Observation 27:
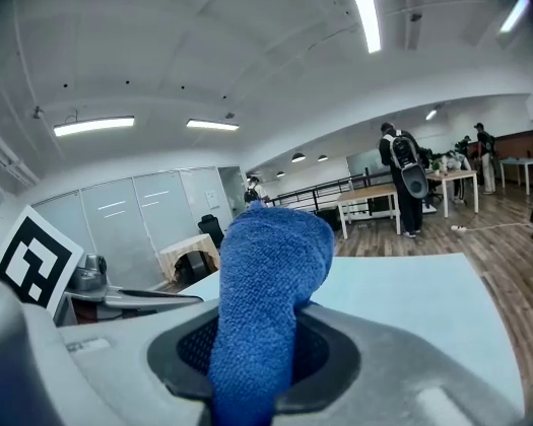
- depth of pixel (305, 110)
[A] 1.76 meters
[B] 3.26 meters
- B
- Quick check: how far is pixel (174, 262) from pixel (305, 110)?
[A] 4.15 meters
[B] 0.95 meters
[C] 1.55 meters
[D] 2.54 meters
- A
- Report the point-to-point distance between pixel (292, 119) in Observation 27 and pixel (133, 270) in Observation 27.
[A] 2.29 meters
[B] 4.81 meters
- B
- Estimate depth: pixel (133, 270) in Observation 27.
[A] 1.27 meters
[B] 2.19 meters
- B
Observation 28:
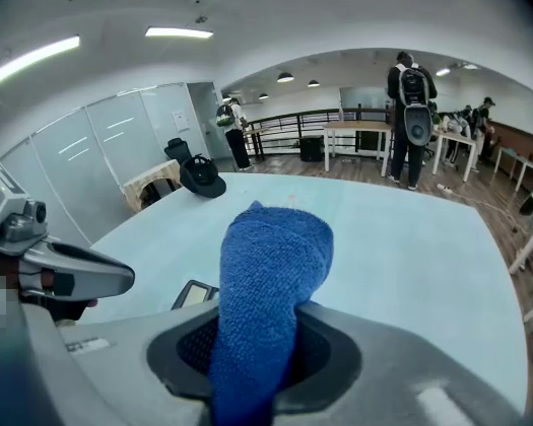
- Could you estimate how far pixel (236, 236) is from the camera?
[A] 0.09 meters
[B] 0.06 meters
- A
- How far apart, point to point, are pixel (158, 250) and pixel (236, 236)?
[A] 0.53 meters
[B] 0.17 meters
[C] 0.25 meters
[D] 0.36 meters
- D
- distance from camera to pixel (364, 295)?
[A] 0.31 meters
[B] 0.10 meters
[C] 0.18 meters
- C
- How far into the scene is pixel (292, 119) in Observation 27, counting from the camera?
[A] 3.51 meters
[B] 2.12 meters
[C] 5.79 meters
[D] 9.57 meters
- A
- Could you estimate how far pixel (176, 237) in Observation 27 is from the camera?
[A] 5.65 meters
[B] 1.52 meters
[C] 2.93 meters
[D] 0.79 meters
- C
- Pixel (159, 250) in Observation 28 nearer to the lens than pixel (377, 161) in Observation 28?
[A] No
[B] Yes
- B
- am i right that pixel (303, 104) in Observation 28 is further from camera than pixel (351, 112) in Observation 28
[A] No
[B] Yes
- B
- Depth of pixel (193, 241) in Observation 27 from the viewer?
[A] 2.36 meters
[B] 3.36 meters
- A
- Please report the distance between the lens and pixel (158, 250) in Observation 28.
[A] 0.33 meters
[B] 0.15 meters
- A
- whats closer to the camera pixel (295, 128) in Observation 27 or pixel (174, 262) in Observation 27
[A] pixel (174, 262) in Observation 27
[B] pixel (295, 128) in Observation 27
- A
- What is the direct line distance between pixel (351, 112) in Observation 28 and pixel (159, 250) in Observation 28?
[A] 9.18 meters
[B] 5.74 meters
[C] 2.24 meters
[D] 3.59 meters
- D
